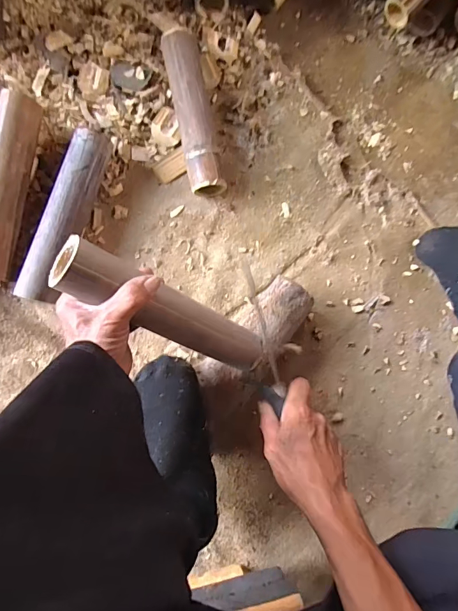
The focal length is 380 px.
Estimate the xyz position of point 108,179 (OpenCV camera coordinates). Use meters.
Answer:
(-0.194, -0.203, 0.609)

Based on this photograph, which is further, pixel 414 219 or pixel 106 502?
pixel 414 219

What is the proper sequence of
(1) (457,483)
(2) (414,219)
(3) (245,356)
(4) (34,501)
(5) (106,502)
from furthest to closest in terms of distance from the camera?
(2) (414,219), (1) (457,483), (3) (245,356), (5) (106,502), (4) (34,501)

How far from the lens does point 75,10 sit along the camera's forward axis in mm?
666

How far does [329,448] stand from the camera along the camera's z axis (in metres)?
0.424

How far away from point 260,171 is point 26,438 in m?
0.549

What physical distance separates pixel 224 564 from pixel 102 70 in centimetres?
77.9

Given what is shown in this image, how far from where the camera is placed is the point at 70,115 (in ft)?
1.991

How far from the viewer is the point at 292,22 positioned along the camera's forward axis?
0.691 meters

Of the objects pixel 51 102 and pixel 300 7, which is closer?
pixel 51 102

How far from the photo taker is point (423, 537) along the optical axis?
1.308 feet

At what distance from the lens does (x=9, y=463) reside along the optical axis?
18.4 cm

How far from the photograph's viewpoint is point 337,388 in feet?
1.939

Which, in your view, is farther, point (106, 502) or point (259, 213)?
point (259, 213)

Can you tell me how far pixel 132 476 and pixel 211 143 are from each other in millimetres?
479

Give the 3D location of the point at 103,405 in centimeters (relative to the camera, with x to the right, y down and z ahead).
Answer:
(-9.7, 7.8, 29.2)

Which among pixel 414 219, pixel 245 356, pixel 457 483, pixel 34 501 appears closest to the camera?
pixel 34 501

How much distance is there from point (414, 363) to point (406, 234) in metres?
0.213

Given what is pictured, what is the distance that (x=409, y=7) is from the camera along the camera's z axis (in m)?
0.626

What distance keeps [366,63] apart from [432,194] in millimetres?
268

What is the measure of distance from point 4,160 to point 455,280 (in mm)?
663

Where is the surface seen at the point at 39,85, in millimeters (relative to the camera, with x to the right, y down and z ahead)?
(-300, -348, 600)

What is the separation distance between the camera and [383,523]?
55.5cm
